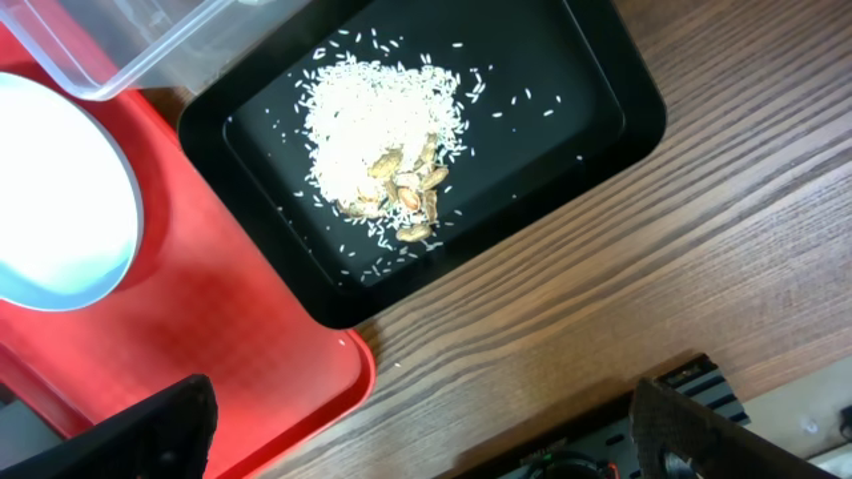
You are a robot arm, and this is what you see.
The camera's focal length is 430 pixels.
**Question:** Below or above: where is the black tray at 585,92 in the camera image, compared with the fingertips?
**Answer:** The black tray at 585,92 appears above the fingertips in the camera image.

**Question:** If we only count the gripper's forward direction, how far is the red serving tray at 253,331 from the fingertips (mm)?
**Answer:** Around 228 mm to go.

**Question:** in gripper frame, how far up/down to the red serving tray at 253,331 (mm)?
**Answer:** Move the gripper 154 mm down.

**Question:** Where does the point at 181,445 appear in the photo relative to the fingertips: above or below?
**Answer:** The point at 181,445 appears below the fingertips in the photo.

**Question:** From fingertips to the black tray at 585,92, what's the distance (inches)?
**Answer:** 10.3 in.

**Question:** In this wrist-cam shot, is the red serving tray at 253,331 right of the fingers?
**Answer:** no

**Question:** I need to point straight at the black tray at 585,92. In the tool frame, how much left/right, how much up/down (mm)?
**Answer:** Move 108 mm right and 40 mm up.

